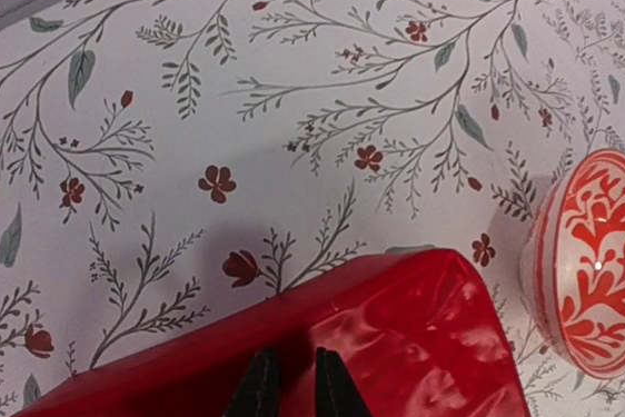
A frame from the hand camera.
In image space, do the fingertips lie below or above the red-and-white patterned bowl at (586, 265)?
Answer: Below
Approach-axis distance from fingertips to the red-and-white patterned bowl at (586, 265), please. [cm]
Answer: 7.5 cm
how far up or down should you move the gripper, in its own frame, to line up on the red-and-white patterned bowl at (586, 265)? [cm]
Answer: Down 3.9 cm
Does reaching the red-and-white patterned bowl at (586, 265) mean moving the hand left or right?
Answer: Right
